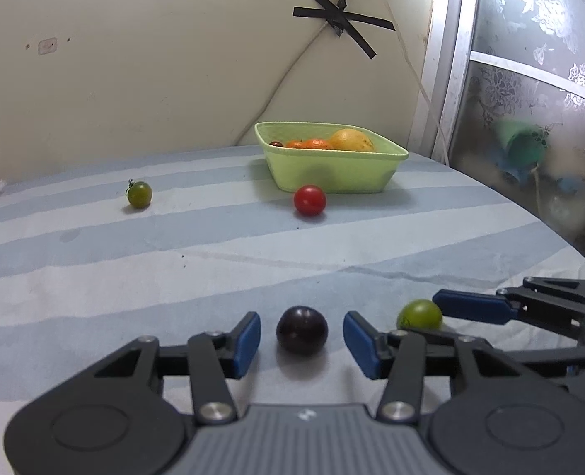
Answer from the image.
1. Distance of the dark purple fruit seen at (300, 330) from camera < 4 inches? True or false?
False
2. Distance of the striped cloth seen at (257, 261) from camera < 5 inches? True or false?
False
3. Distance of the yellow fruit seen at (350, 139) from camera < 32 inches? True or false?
True
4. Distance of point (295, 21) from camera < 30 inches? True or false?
True
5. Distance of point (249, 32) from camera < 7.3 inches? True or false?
False
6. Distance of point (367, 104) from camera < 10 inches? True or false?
False
